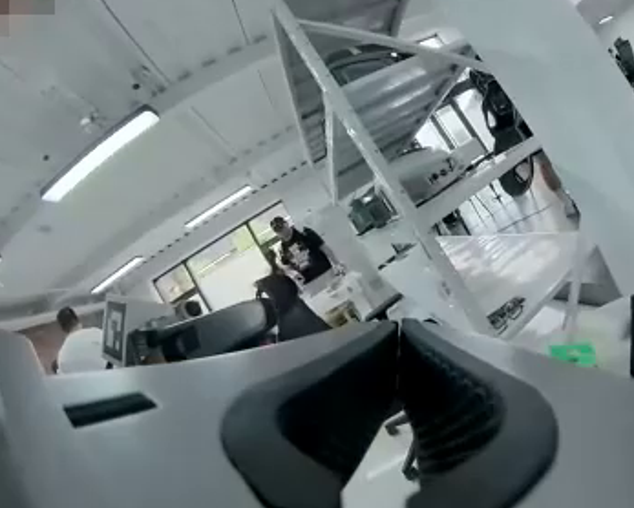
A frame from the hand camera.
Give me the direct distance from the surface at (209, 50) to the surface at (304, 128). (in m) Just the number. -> 1.14
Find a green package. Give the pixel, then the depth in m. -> (570, 353), 0.27 metres
